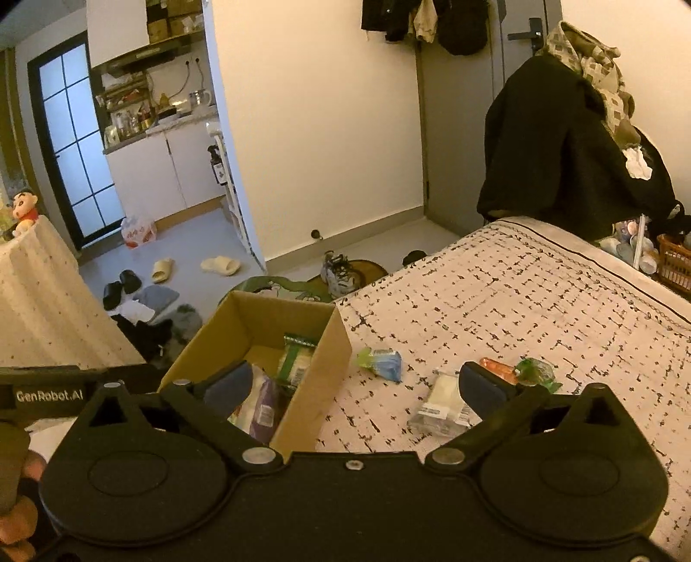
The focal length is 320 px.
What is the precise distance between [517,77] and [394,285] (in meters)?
0.585

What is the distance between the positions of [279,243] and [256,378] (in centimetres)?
116.5

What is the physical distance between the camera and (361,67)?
1206 millimetres

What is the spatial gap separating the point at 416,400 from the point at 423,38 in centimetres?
132.9

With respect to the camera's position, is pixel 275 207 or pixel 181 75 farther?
pixel 181 75

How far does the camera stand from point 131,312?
4.265ft

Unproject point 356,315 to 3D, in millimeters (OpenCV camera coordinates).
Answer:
(2, 46, 480)

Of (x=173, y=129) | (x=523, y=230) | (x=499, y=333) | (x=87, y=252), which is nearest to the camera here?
(x=499, y=333)

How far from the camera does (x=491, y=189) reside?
28.05 inches

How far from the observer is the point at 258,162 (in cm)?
121.7

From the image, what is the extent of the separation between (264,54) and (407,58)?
696 millimetres

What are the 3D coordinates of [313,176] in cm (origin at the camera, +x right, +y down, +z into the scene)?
(-18.4, -47.8, 137.1)

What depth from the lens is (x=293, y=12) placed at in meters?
0.940

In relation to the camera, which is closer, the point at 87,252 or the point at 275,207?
the point at 275,207

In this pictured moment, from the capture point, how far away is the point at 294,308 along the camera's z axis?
37.6 centimetres

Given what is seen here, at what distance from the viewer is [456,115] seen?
129.1 cm

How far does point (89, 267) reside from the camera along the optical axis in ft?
6.210
